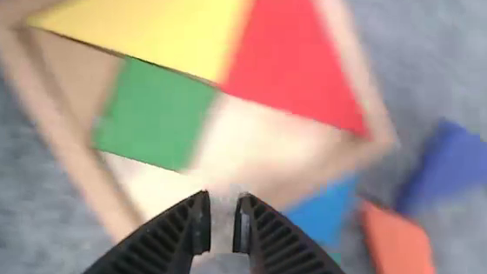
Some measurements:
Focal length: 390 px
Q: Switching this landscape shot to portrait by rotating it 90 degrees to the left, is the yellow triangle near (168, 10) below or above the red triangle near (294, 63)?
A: below
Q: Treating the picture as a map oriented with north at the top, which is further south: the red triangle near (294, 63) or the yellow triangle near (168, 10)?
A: the red triangle
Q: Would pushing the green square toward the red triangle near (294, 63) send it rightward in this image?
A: yes
